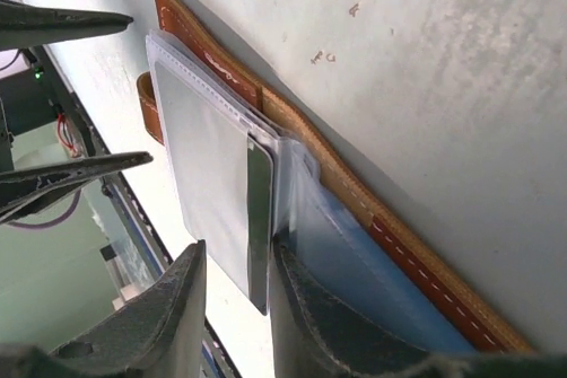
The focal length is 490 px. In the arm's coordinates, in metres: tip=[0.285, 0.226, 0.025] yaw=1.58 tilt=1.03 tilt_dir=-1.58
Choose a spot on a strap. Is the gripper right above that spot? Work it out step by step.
Strap: pixel (476, 319)
Spot straight below the gripper: (257, 241)
Offset right in the image: about 0.060 m
Offset up in the image: about 0.045 m (measured in the arm's xy plane; from this camera angle, the point appears below the landing spot)
Image right, in the arm's axes = (cos(yaw), sin(yaw)) = (cos(1.58), sin(1.58)) = (-0.009, 1.000)
Image up, in the arm's axes = (-sin(yaw), cos(yaw)) = (-1.000, -0.009)
Move = offset right * image right + offset up * image up = 0.060 * (-0.009, 1.000) + 0.045 * (-1.000, -0.009) = (-0.046, 0.060) m
Target = tip + move = (0.285, 0.226) + (-0.046, 0.060) = (0.239, 0.286) m
Distance to move = sqrt((-0.046)^2 + 0.060^2) = 0.076 m
Lined up (within 0.02 m)? 0.076 >= 0.02, so no
